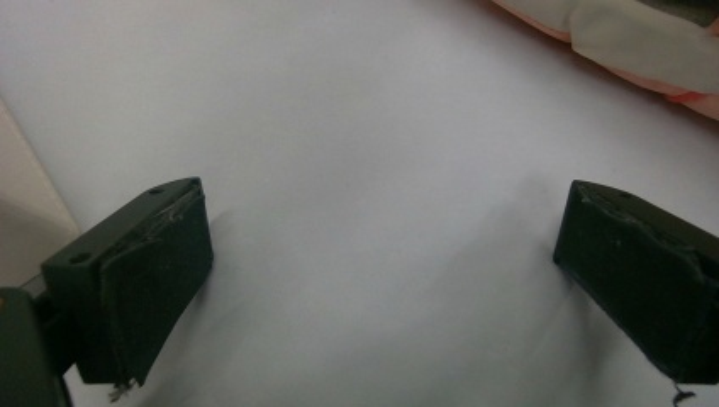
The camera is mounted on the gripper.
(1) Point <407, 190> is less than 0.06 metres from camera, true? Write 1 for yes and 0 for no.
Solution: 0
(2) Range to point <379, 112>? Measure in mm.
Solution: Roughly 119 millimetres
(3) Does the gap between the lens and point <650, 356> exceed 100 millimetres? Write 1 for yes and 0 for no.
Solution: 0
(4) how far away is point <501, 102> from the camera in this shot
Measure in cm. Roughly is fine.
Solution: Roughly 12 centimetres
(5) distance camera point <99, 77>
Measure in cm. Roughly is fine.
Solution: Roughly 12 centimetres
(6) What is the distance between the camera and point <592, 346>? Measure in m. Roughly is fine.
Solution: Roughly 0.09 metres
